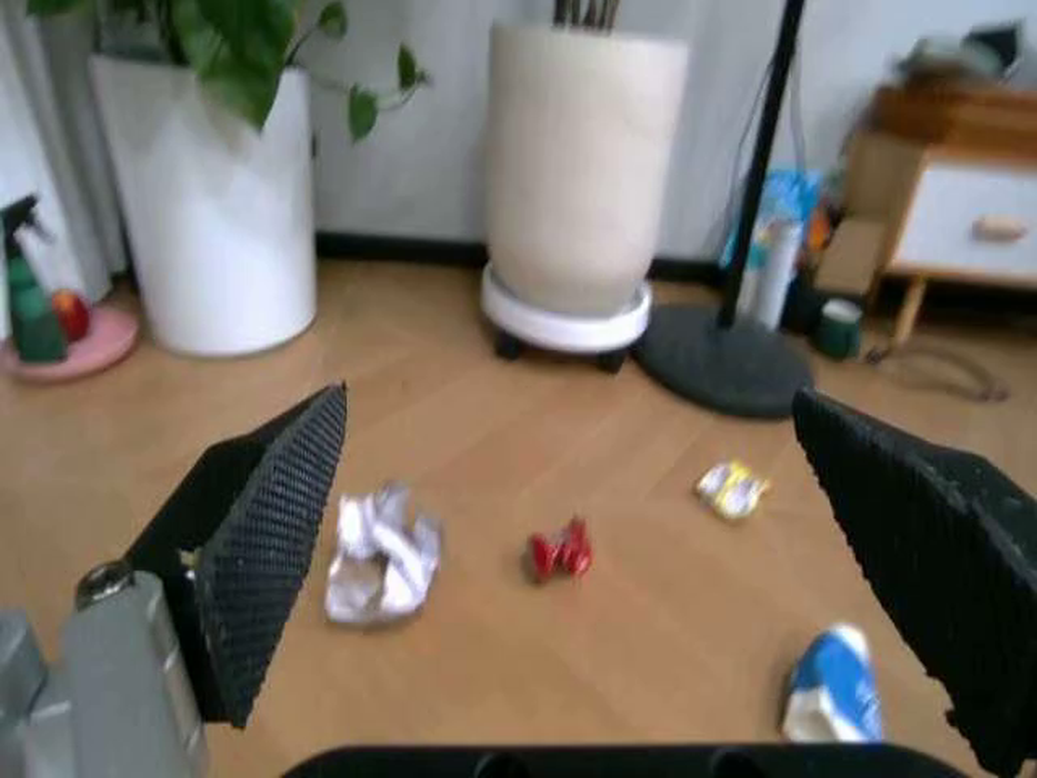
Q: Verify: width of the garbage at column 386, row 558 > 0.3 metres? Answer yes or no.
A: No
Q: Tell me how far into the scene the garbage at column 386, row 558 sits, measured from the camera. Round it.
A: 66 centimetres
